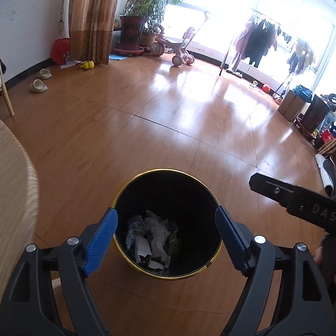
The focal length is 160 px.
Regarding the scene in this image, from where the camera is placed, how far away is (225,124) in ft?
3.48

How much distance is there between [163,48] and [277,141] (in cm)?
192.1

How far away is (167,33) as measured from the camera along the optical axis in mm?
1961

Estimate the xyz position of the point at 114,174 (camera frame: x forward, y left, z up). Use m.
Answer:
(0.616, 0.217, -0.028)

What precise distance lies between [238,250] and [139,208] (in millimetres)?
409

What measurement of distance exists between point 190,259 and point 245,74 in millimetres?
3068

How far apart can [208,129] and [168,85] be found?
604 millimetres

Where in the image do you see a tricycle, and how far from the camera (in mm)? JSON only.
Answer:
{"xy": [180, 54], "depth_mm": 1663}

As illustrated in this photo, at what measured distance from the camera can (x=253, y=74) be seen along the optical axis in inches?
87.86

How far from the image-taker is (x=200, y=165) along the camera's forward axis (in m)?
0.76

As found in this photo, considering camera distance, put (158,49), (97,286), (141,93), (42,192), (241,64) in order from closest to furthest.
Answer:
(97,286)
(42,192)
(141,93)
(158,49)
(241,64)

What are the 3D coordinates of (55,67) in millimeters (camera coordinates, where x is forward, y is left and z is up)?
(1214, 1315, 1185)

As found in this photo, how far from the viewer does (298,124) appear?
1696 mm

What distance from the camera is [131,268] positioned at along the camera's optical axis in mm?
420

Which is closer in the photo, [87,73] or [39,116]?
[39,116]

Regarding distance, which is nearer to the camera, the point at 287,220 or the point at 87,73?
the point at 287,220

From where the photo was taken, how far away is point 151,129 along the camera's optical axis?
0.84m

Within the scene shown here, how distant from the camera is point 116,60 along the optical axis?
149.9 centimetres
